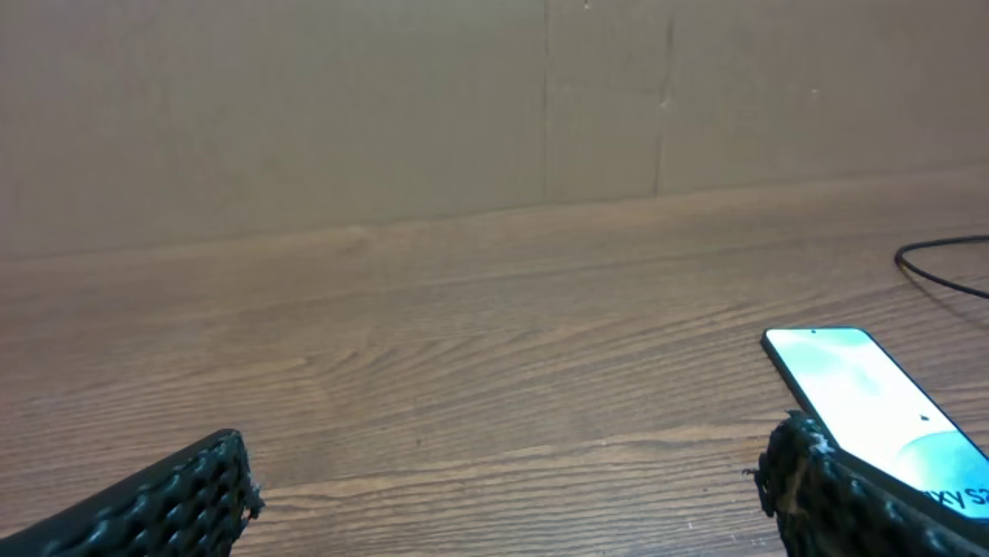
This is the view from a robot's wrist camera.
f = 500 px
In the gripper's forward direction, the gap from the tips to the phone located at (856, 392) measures 0.184 metres.
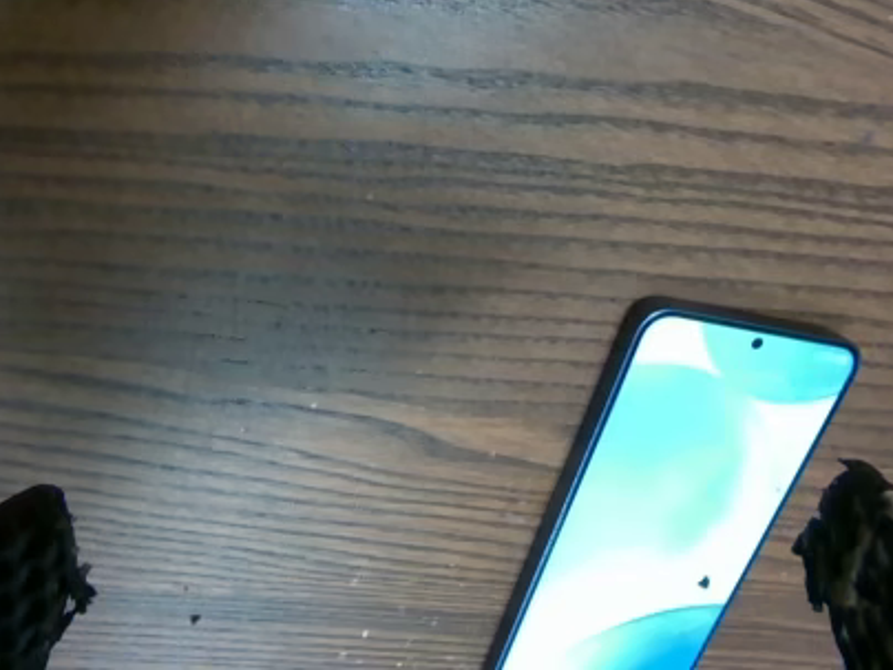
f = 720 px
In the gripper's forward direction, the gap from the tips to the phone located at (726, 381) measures 0.099 metres.
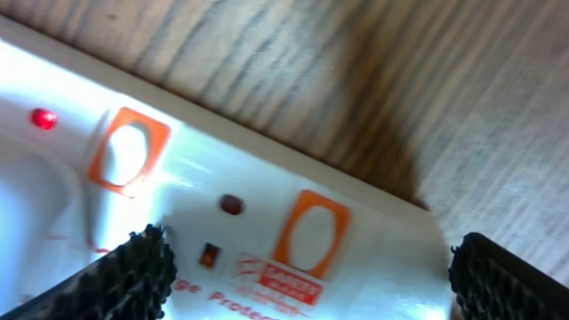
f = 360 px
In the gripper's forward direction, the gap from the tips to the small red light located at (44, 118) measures 0.013 metres.
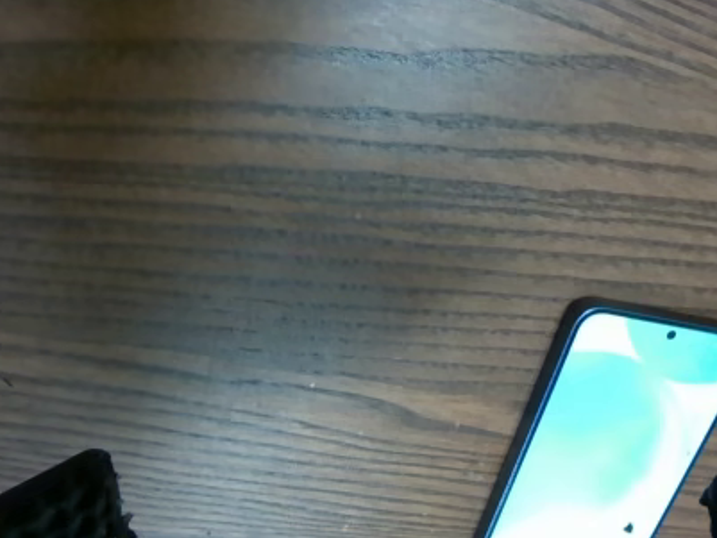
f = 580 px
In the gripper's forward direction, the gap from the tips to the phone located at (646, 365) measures 0.099 metres.
